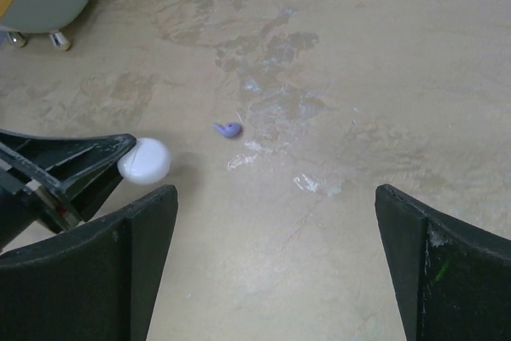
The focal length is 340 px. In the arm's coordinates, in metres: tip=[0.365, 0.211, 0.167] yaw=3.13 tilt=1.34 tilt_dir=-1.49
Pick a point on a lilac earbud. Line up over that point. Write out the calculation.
Lilac earbud: pixel (232, 128)
Going straight down, the gripper lands at: (344, 246)
Gap right in the picture ≈ -0.101 m
Gap up in the picture ≈ 0.124 m
Picture right, in the arm's axes = (cos(yaw), sin(yaw)) = (cos(3.13), sin(3.13)) = (-1.000, 0.012)
Picture up, in the arm's axes = (-sin(yaw), cos(yaw)) = (-0.012, -1.000)
Move = gap right × picture right + gap up × picture up = -0.101 × (-1.000, 0.012) + 0.124 × (-0.012, -1.000) = (0.100, -0.125) m
Target = tip + move = (0.365, 0.211) + (0.100, -0.125) = (0.465, 0.086) m
Distance to move = √(0.100² + (-0.125)²) = 0.160 m
Lined up already (within 0.02 m)? 0.160 ≥ 0.02, so no
